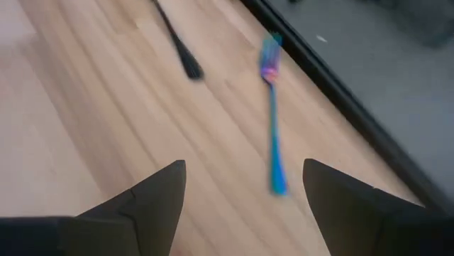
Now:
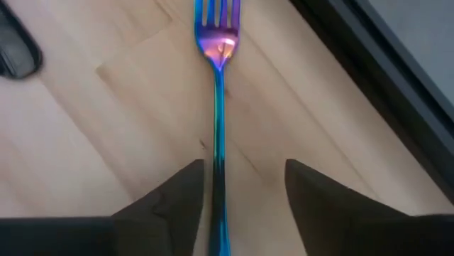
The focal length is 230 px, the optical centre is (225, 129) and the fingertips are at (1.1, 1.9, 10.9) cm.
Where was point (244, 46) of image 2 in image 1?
[281, 79]
